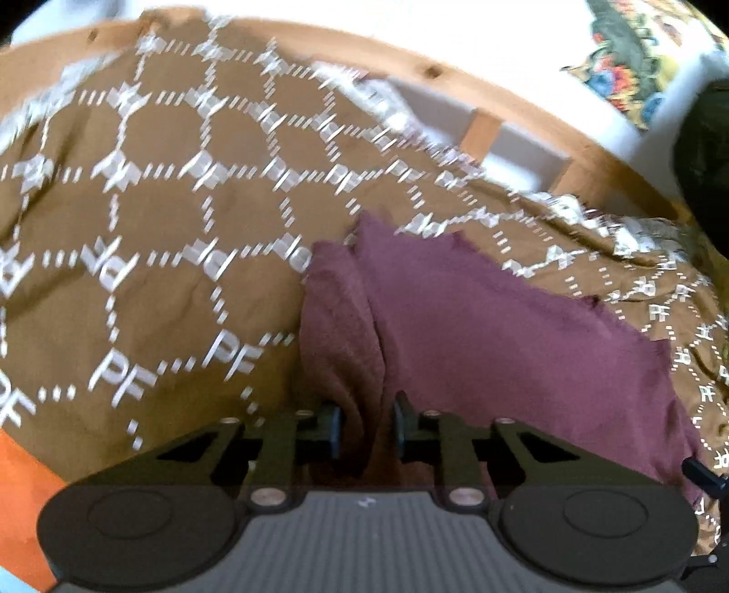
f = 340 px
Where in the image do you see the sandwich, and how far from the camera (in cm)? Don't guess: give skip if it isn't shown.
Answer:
skip
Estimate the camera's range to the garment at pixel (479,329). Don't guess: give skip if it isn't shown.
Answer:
24.5 centimeters
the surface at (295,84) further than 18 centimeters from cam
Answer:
Yes
